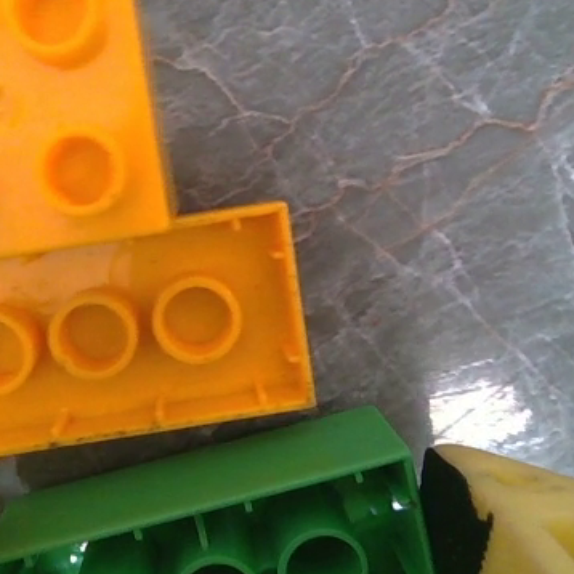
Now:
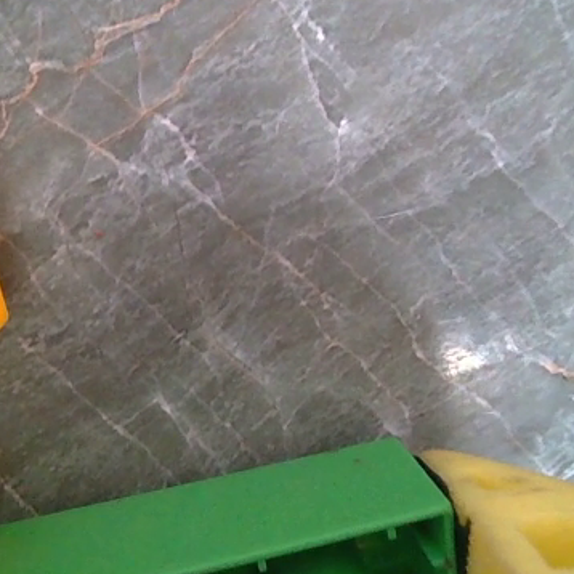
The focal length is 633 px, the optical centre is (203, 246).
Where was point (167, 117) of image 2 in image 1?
[442, 232]
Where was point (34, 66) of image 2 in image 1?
[342, 182]
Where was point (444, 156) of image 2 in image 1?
out of view
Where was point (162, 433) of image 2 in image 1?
hidden
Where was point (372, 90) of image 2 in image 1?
out of view
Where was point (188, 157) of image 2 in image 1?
[455, 266]
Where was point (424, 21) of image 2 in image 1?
out of view
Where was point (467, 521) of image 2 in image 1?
on the gripper
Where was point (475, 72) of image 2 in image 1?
out of view
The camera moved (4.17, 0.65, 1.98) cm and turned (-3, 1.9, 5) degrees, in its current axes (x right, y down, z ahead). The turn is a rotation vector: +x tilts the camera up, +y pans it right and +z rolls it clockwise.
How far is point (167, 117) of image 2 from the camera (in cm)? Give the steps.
Same point in image 1: (442, 232)
Lens distortion: small
With the camera's turn undone = (442, 232) rotated by (3, -1.9, -5) degrees = (416, 179)
Shift in x = 416 − 167 = 249 px
Pixels from centre = 416 − 203 = 213 px
Depth = (focal length × move right − pixels from centre × move ahead) ÷ shift = (633 × 4.17 − 213 × 1.98) ÷ 249 = (2639.61 − 421.74) ÷ 249 = 2217.87 ÷ 249 = 8.9 cm
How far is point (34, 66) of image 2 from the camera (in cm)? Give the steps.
Same point in image 1: (342, 182)
Lens distortion: small
With the camera's turn undone = (342, 182) rotated by (3, -1.9, -5) degrees = (314, 138)
Shift in x = 314 − 34 = 280 px
Pixels from centre = 314 − 203 = 111 px
Depth = (focal length × move right − pixels from centre × move ahead) ÷ shift = (633 × 4.17 − 111 × 1.98) ÷ 280 = (2639.61 − 219.78) ÷ 280 = 2419.83 ÷ 280 = 8.6 cm
